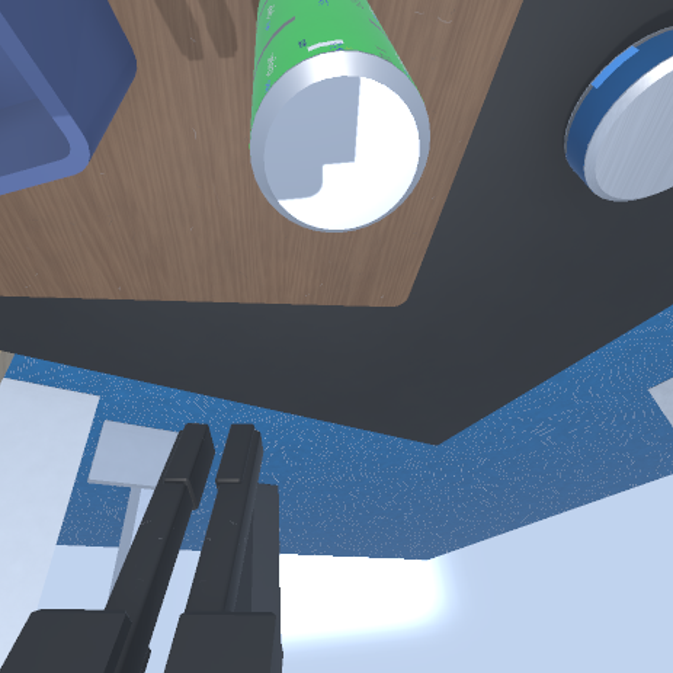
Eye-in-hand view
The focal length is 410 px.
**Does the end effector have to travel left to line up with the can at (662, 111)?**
no

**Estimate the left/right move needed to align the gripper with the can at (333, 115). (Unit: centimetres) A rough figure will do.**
3 cm to the right.

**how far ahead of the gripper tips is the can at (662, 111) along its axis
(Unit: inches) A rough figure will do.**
Something like 7 in.

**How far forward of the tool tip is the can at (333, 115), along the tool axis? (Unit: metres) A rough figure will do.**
0.04 m from the fingertips.

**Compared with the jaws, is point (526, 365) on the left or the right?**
Looks like right.

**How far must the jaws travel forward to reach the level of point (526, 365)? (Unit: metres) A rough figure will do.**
Point (526, 365) is 0.28 m ahead.

